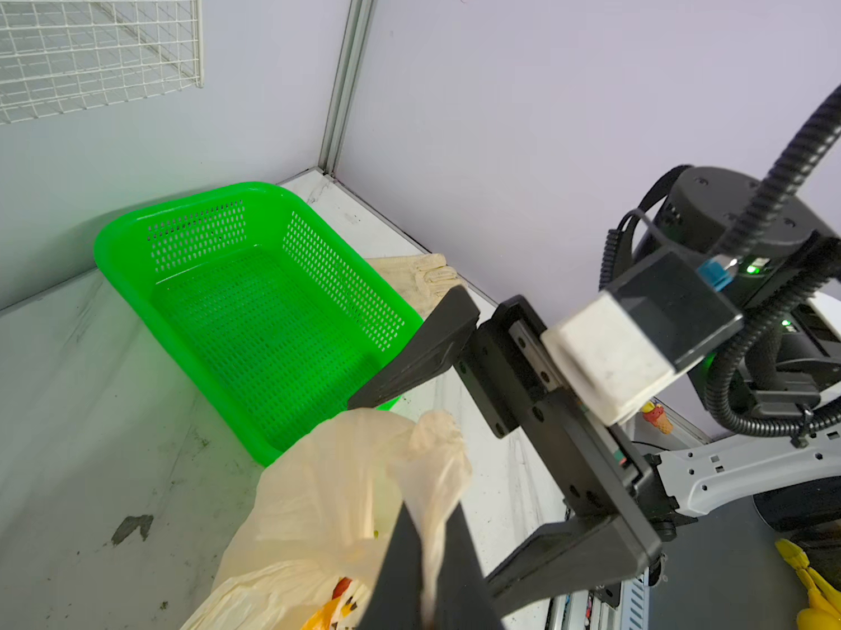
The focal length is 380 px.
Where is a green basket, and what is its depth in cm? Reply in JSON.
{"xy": [262, 302], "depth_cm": 56.2}
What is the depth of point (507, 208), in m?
0.728
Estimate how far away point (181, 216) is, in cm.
50.0
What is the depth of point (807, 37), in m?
0.455
